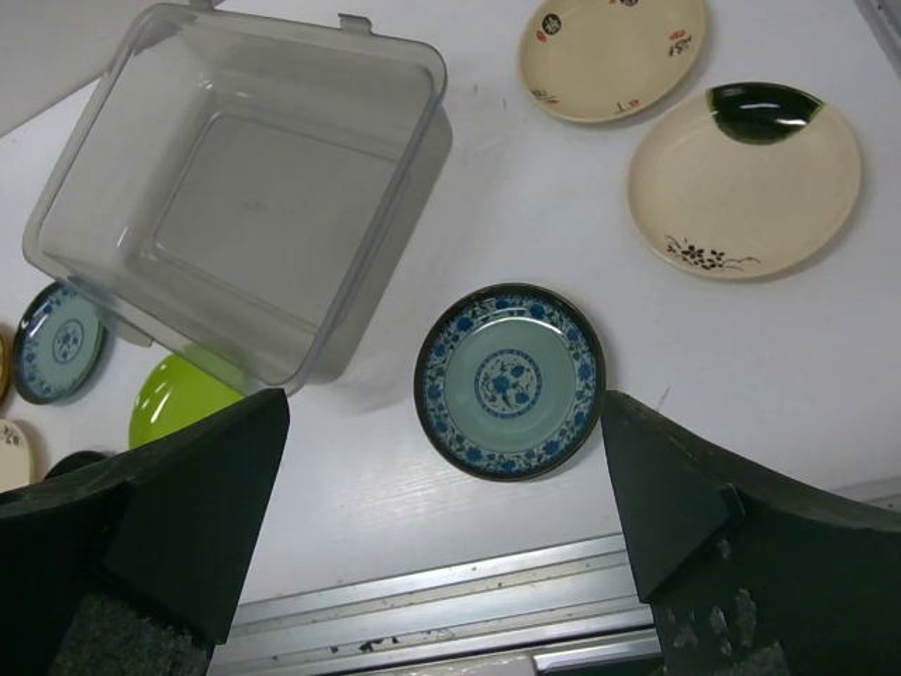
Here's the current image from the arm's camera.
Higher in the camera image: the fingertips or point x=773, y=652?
the fingertips
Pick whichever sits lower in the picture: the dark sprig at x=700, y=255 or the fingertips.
the fingertips
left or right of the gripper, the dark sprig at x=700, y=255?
right
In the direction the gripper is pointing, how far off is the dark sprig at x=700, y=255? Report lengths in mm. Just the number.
222
